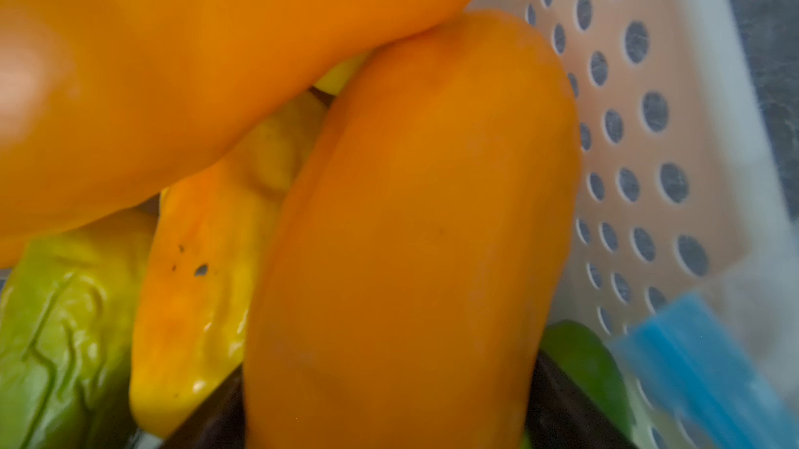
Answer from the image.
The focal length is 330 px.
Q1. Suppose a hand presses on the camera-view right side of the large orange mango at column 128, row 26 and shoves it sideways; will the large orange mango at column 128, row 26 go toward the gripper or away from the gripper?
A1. away from the gripper

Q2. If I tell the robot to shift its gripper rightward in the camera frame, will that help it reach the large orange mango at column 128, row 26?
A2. no

